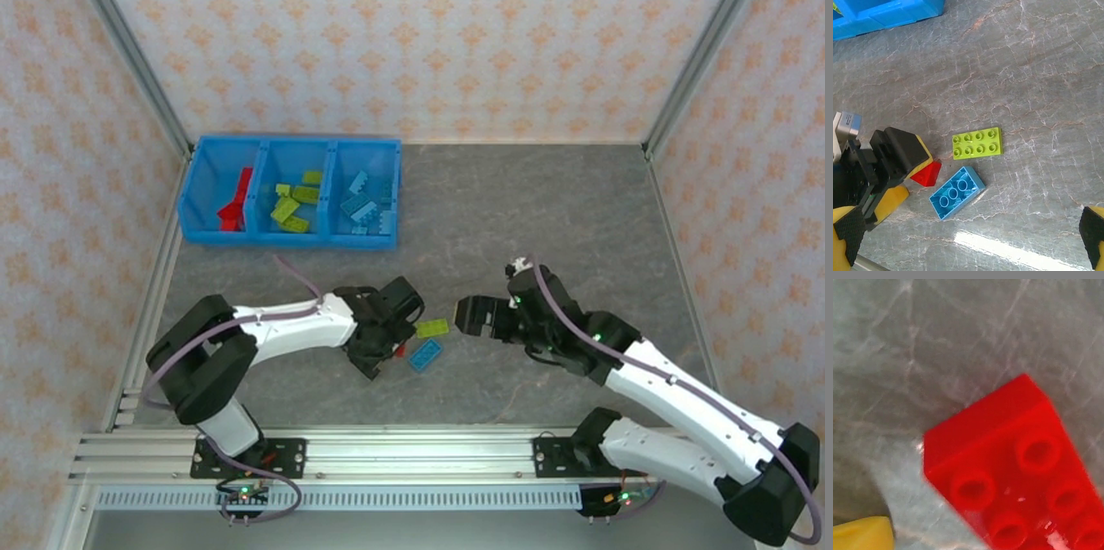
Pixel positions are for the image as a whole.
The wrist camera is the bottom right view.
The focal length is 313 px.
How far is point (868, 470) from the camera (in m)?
0.084
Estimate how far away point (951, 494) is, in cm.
6.9
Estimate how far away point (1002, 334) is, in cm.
7.5
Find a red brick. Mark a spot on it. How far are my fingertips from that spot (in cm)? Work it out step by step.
Where the fingertips would meet: pixel (1009, 532), depth ≈ 9.4 cm
Red brick: pixel (1026, 487), depth ≈ 7.4 cm
Ahead = object depth - fingertip depth = 7.4 - 9.4 = -2.0 cm
Right of the fingertips ≈ 0.4 cm
Down from the fingertips ≈ -1.8 cm
Straight-line distance = √(ahead² + right² + down²) = √((-2.0)² + 0.4² + (-1.8)²) = 2.7 cm
